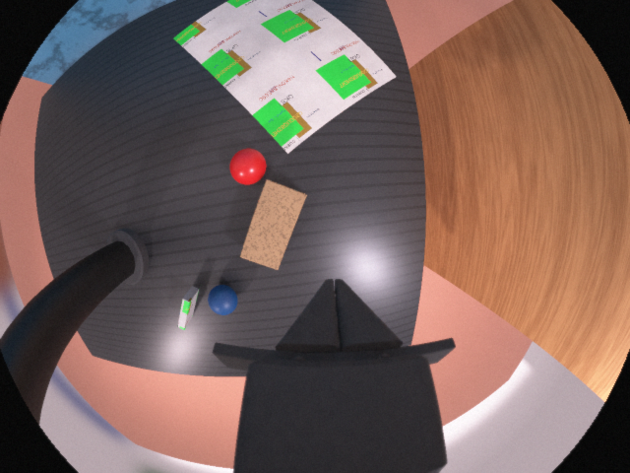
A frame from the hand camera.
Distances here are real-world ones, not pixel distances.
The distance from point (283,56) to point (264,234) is 25 cm.
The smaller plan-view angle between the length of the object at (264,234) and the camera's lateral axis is 68°.
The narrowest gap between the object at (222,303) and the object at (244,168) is 14 cm.
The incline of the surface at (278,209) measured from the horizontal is 0°.
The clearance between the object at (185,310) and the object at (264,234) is 10 cm.
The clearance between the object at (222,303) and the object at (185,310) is 2 cm.
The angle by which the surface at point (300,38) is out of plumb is 90°.
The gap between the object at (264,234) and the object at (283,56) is 4 cm.
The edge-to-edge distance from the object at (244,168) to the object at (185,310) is 17 cm.
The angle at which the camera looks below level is 74°.
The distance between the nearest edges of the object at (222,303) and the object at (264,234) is 6 cm.
